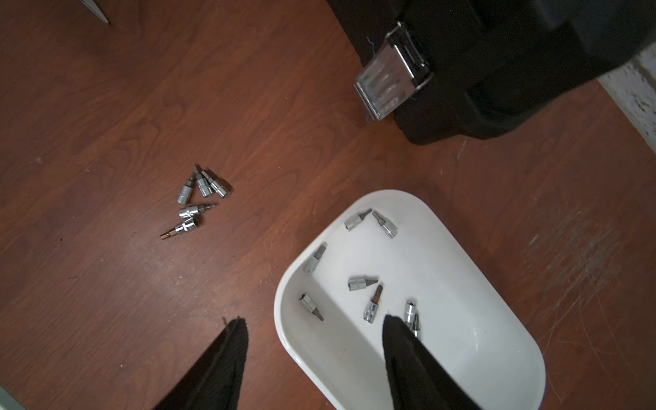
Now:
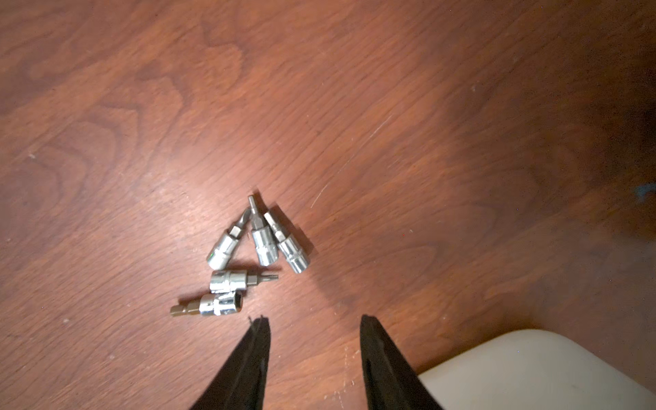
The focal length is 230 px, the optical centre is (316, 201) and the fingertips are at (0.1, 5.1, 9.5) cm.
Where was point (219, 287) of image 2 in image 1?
[184, 214]
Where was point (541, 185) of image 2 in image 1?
[335, 131]
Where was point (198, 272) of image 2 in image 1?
[173, 213]
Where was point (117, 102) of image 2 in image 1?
[128, 137]
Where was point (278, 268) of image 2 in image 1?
[216, 203]
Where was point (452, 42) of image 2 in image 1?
[272, 82]
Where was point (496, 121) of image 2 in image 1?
[302, 108]
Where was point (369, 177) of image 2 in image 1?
[251, 145]
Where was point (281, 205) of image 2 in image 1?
[211, 168]
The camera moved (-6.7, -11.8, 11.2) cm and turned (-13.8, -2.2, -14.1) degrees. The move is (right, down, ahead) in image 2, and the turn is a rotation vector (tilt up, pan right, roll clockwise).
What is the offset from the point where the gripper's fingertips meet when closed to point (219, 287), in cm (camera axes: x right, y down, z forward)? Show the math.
In image 1: (184, 214)
Lens distortion: small
Without the rotation = (184, 214) rotated by (13.8, 2.2, 14.1) degrees = (199, 127)
Parallax in y = 127 - 287 = -160 px
Pixels from centre = 127 - 201 = -74 px
Depth = (focal length × move down - pixels from centre × move ahead) / parallax = (230 × (-11.8) - (-74) × 11.2) / (-160) = (-2714 - (-828.8)) / (-160) = -1885.2 / (-160) = 11.8 cm
Right of the camera ≈ -5.0 cm
Down from the camera ≈ 4.1 cm
From the fingertips = (right, down, depth) - fingertips = (-5.0, 4.1, 11.8) - (0.1, 5.1, 9.5) = (-5.1, -1.0, 2.3) cm
Between the fingers? no
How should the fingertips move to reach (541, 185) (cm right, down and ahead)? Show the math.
In image 1: (335, 131)
Lens distortion: small
Without the rotation = (335, 131) rotated by (13.8, 2.2, 14.1) degrees = (372, 73)
Parallax in x = 372 - 541 = -169 px
Pixels from centre = 372 - 316 = 56 px
Depth = (focal length × move right - pixels from centre × move ahead) / parallax = (230 × (-6.7) - 56 × 11.2) / (-169) = (-1541 - 627.2) / (-169) = -2168.2 / (-169) = 12.8 cm
Right of the camera = (x - centre x) × depth / focal length = (541 - 316) × 12.8 / 230 = 12.5 cm
Down from the camera = (y - centre y) × depth / focal length = (185 - 201) × 12.8 / 230 = -0.9 cm
From the fingertips = (right, down, depth) - fingertips = (12.5, -0.9, 12.8) - (0.1, 5.1, 9.5) = (12.4, -6.0, 3.3) cm
Between the fingers? no
